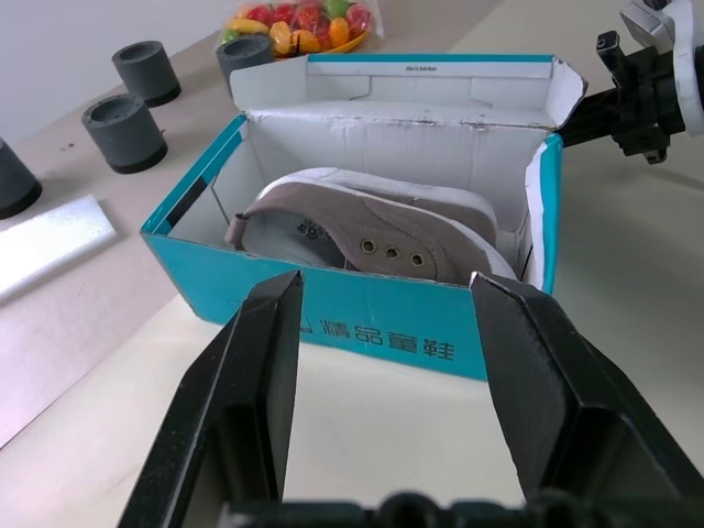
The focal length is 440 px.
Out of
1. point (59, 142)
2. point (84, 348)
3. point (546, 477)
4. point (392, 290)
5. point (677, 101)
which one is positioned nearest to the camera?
point (546, 477)

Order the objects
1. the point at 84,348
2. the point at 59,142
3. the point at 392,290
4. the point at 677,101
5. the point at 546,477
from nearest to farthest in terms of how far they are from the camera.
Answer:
the point at 546,477 → the point at 392,290 → the point at 677,101 → the point at 84,348 → the point at 59,142

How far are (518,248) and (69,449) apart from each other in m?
0.31

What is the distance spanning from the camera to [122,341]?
30.7 cm

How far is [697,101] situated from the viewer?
0.24 m

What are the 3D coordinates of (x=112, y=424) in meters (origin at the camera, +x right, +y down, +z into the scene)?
(-0.149, 0.098, 0.266)

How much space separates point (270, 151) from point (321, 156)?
1.60 inches

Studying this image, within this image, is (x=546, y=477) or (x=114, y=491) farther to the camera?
(x=114, y=491)

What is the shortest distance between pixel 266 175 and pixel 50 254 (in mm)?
205

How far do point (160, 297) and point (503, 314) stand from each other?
303 mm

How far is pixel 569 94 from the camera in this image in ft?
0.80

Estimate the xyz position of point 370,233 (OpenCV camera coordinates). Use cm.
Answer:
(1.0, -1.7, 22.2)

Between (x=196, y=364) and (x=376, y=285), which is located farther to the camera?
(x=376, y=285)

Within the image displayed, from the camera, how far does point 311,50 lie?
0.54 metres

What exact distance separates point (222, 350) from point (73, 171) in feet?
1.64

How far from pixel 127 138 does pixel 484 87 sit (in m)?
0.33

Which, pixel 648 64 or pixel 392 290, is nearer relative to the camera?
pixel 392 290

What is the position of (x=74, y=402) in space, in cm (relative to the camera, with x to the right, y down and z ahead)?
(-18.1, 8.9, 27.9)

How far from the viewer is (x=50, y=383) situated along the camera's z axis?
291 mm

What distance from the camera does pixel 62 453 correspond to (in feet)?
0.84

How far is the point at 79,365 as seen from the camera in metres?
0.30

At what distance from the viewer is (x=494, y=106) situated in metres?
0.29

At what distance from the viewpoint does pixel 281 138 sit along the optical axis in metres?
0.31
